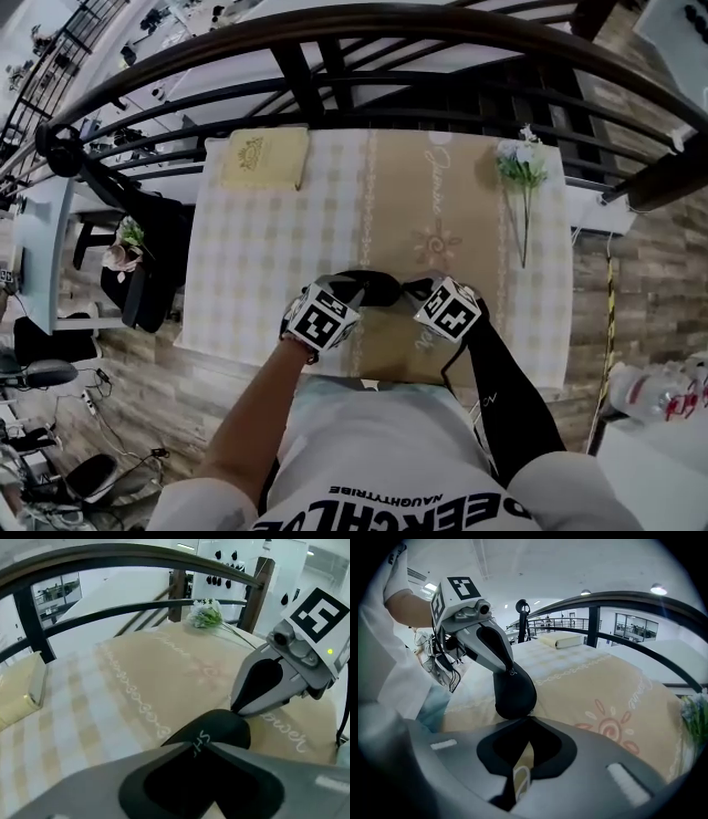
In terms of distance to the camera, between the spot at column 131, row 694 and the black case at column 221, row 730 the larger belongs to the spot at column 131, row 694.
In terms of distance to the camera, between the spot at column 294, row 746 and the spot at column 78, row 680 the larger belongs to the spot at column 78, row 680.
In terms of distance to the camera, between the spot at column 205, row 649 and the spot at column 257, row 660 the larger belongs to the spot at column 205, row 649.
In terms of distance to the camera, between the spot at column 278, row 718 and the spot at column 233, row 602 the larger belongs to the spot at column 233, row 602.
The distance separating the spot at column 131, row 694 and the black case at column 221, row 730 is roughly 158 mm.
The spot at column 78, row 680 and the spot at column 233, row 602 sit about 1063 mm from each other.
